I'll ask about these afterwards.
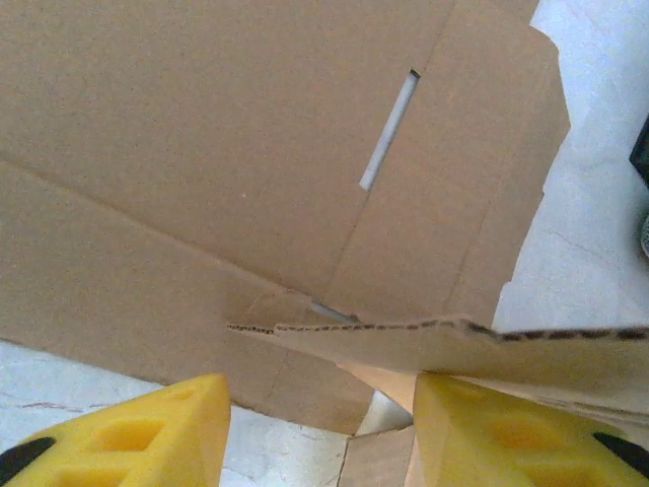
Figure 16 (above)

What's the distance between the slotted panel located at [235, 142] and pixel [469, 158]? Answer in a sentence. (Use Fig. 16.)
The slotted panel located at [235, 142] and pixel [469, 158] sit about 4.6 inches from each other.
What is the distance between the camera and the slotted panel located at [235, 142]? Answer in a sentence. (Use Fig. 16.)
The distance from the camera to the slotted panel located at [235, 142] is 5.5 inches.
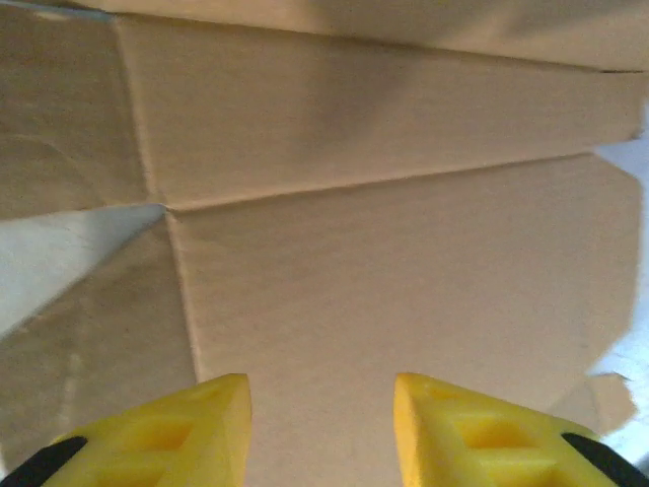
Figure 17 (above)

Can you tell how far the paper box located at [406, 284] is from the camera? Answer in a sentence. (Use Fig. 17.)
Measured from the camera, the paper box located at [406, 284] is 6.6 inches away.
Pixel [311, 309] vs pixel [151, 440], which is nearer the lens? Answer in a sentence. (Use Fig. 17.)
Between pixel [311, 309] and pixel [151, 440], the lens is nearest to pixel [151, 440].
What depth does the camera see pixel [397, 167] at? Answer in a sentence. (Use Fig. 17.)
The distance from the camera to pixel [397, 167] is 6.2 inches.
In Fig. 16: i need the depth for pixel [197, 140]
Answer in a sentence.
The estimated depth of pixel [197, 140] from the camera is 5.3 inches.
